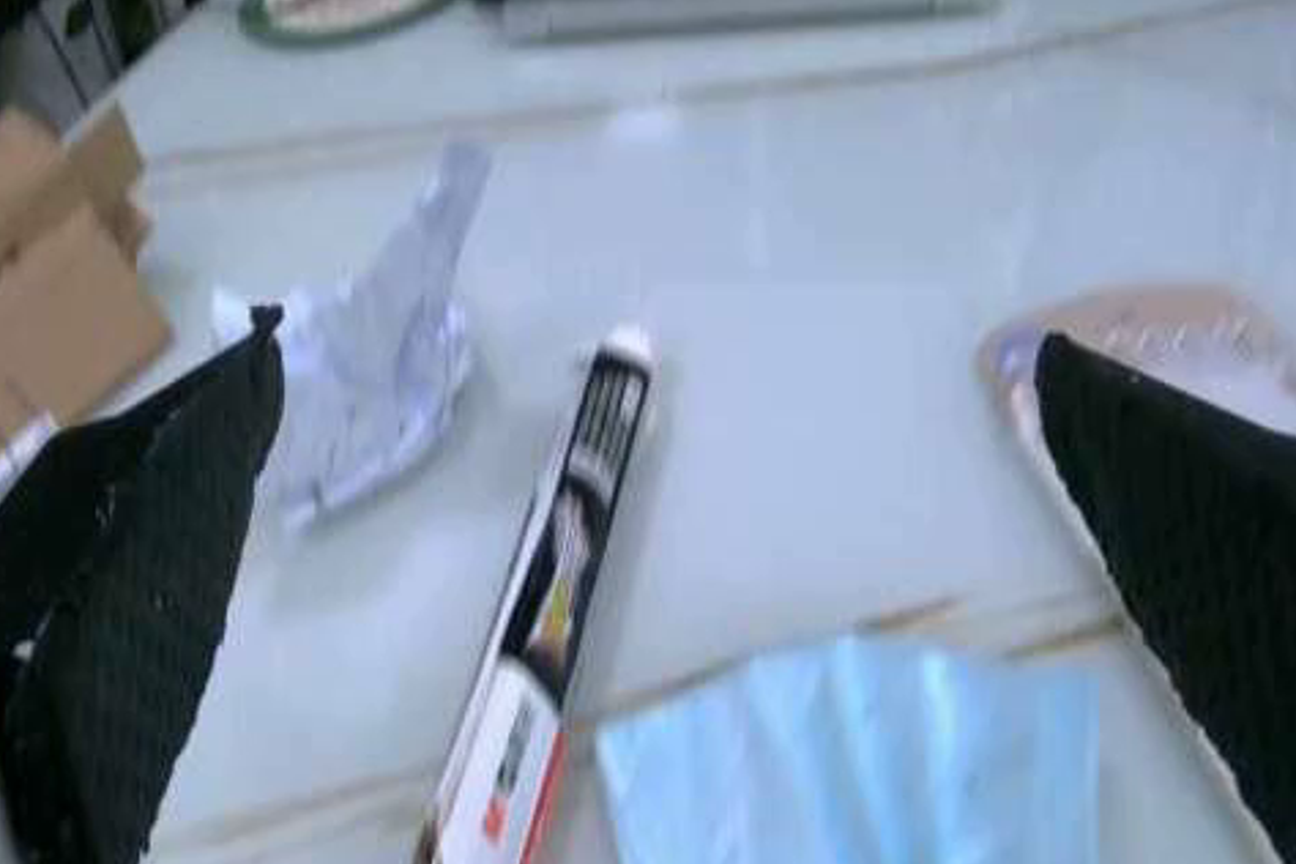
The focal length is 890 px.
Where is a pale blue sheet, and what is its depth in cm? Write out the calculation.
Location: (862, 775)
Endpoints: (603, 790), (1100, 782)
Span in pixels = sqrt((1100 - 603)**2 + (790 - 782)**2) = 497 px
Real span ~ 13.2 cm
Depth = focal length * real span / span in pixels = 890 * 13.2 / 497 = 23.6 cm
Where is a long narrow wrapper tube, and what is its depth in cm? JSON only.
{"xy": [550, 630], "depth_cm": 26.1}
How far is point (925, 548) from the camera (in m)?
0.29
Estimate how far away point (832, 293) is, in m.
0.38
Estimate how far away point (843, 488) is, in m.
0.31
